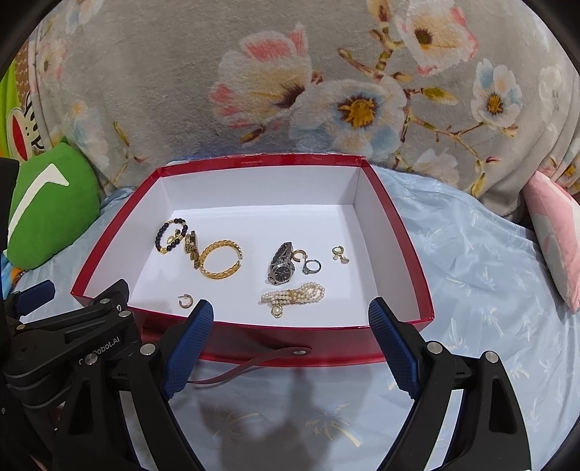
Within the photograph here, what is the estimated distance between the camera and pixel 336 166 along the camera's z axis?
0.305 m

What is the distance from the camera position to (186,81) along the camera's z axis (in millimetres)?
280

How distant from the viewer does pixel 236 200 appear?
350 mm

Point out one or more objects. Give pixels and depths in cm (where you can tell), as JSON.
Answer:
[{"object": "gold cuff", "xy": [221, 259], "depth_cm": 28.2}, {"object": "black bead bracelet", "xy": [170, 236]}, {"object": "grey flowered blanket", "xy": [290, 91], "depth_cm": 31.0}, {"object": "ring", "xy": [312, 266]}, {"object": "pink pillow", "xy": [555, 232]}, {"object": "green plush cushion", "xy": [51, 203]}]

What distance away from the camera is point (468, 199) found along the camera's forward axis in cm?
37.2

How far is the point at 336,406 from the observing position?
160 mm

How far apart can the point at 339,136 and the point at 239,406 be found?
0.426 meters

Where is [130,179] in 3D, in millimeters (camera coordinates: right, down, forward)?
(-388, -155, 424)

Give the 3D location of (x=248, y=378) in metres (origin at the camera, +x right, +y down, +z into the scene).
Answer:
(-0.040, 0.127, 0.181)

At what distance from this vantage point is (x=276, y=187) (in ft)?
1.090

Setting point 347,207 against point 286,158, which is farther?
point 347,207

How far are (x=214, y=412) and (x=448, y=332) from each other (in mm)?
266

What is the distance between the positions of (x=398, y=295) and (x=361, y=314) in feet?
0.170

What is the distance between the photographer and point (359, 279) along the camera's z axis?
25.8 cm

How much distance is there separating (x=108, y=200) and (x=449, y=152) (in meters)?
0.809

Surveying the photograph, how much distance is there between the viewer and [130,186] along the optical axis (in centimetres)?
43.6

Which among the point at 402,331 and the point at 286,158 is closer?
the point at 402,331

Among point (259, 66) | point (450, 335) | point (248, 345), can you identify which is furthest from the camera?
point (259, 66)
